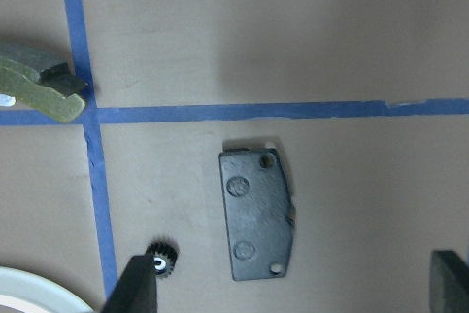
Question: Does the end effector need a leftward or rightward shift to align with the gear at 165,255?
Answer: Left

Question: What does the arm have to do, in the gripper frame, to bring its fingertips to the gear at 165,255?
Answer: 70 millimeters to the left, 55 millimeters down, 121 millimeters forward

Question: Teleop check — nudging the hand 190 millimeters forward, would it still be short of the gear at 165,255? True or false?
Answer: False

